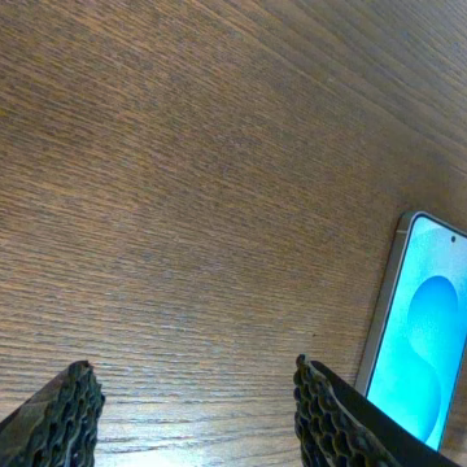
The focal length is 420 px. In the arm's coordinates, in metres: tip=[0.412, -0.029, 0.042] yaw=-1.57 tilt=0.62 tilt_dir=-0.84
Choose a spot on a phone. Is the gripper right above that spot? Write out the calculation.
Phone: pixel (435, 273)
Spot straight below the gripper: (122, 323)
Error right in the picture: about 0.160 m
Error up in the picture: about 0.008 m
Picture right, in the arm's axes = (cos(yaw), sin(yaw)) = (cos(-1.57), sin(-1.57)) = (0.001, -1.000)
Picture up, in the arm's axes = (-sin(yaw), cos(yaw)) = (1.000, 0.001)
Move = error right * picture right + error up * picture up = 0.160 * (0.001, -1.000) + 0.008 * (1.000, 0.001) = (0.008, -0.160) m
New position = tip + move = (0.412, -0.029) + (0.008, -0.160) = (0.420, -0.189) m
Length of the move = sqrt(0.008^2 + (-0.160)^2) = 0.160 m
Lined up (within 0.02 m)? 0.160 >= 0.02, so no
